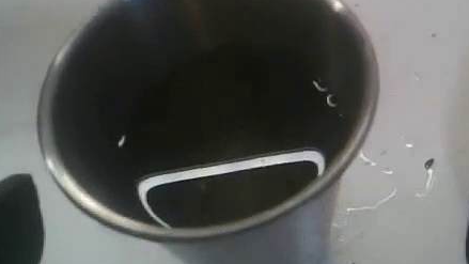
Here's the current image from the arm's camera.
> Move the end effector until it points at the cup @ (215, 47) — how far in each direction, sideways and vertical in inches?
0.5 inches left and 0.9 inches up
> Forward gap along the gripper's axis between gripper tips and the cup @ (215, 47) in inches?
approximately 3.1 inches
